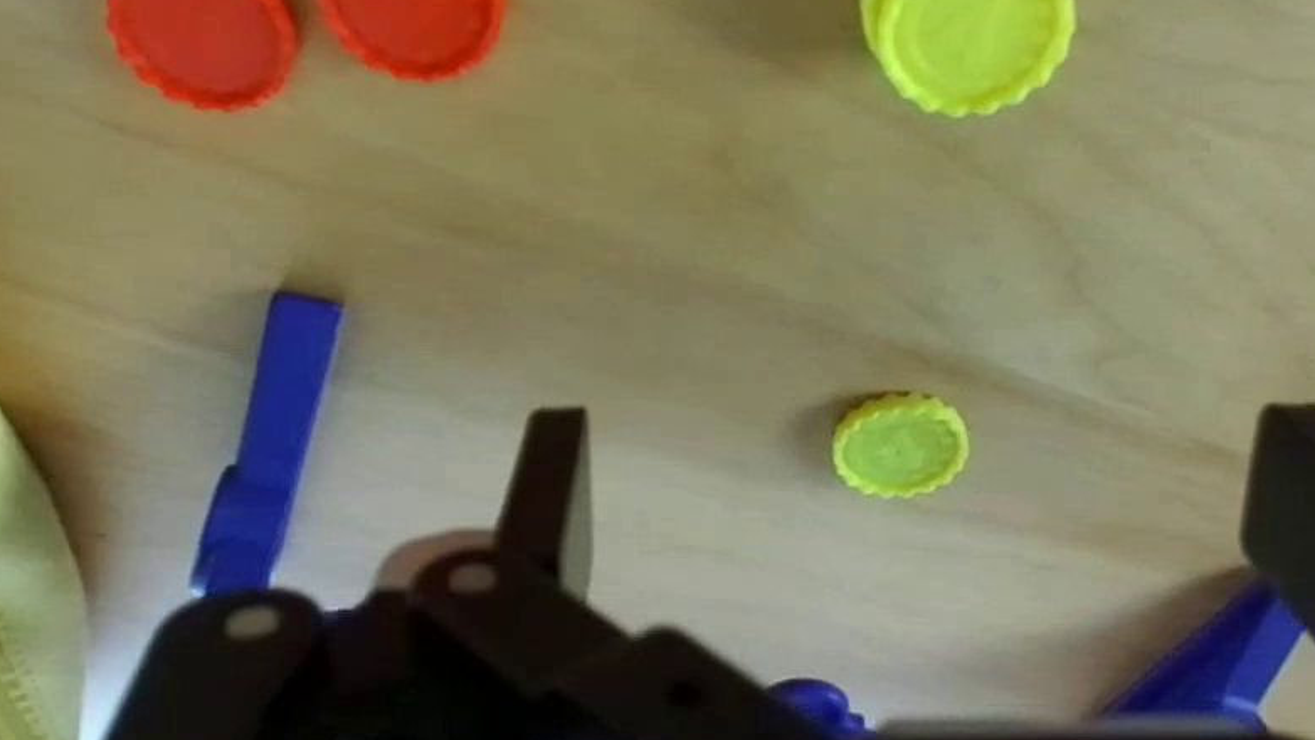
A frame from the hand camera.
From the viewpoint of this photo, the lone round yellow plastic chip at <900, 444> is 29.5 centimeters away.
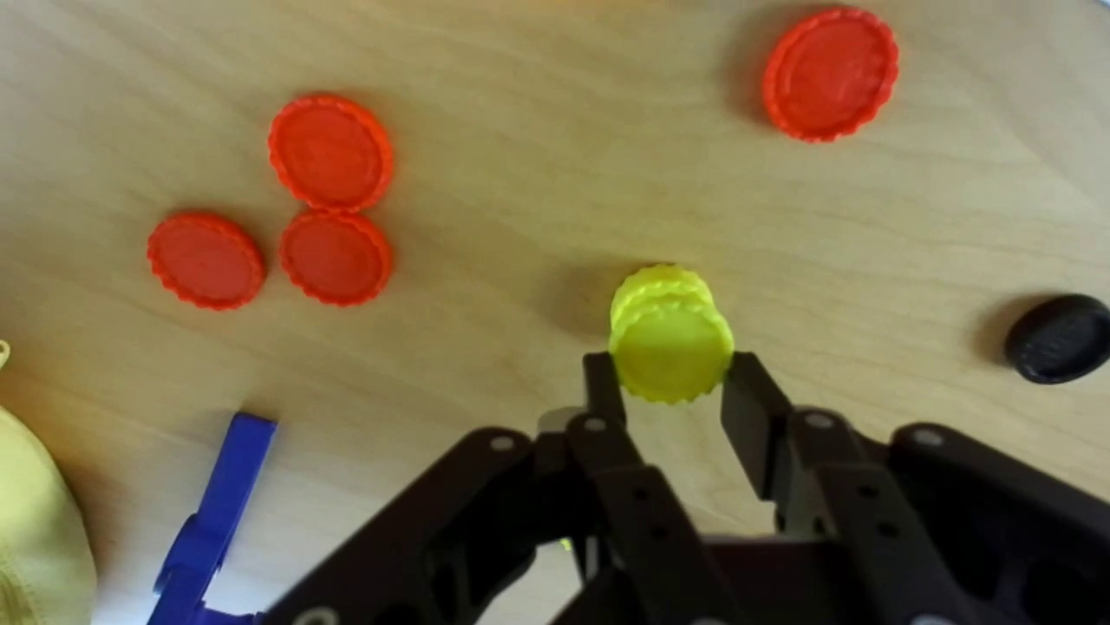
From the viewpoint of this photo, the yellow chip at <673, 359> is 15.9 centimeters away.
